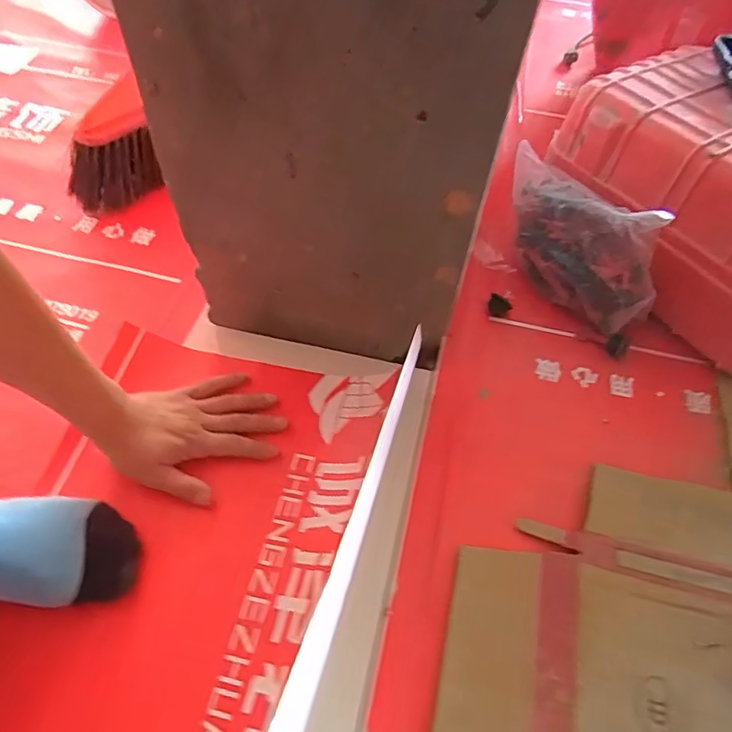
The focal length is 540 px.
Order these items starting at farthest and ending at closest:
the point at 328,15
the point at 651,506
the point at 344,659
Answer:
the point at 651,506 → the point at 344,659 → the point at 328,15

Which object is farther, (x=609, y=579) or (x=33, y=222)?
(x=33, y=222)

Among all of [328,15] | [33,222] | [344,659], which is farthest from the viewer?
[33,222]

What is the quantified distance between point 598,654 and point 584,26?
1.141m

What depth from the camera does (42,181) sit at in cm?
75.2

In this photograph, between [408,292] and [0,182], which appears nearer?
[408,292]

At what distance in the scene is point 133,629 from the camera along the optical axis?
1.521ft

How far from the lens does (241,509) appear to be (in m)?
0.514

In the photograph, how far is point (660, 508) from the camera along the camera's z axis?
20.03 inches

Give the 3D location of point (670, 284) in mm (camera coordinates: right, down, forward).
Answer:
(335, -90, 592)

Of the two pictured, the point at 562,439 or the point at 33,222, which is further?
the point at 33,222

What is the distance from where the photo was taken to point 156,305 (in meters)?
0.731

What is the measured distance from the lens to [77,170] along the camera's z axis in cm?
71.9

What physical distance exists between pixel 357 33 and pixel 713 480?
51.0 cm

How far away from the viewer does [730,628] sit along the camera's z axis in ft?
1.475

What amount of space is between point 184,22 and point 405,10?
0.153 m

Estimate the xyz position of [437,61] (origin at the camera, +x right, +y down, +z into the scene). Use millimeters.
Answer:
(46, -196, 347)

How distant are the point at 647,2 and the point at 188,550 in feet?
2.946

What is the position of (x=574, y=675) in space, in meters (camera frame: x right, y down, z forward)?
(0.166, 0.246, 0.427)

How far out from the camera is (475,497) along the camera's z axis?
0.520m

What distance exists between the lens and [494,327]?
64.7 cm

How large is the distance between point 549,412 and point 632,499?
0.116 m

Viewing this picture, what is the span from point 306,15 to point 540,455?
1.414ft
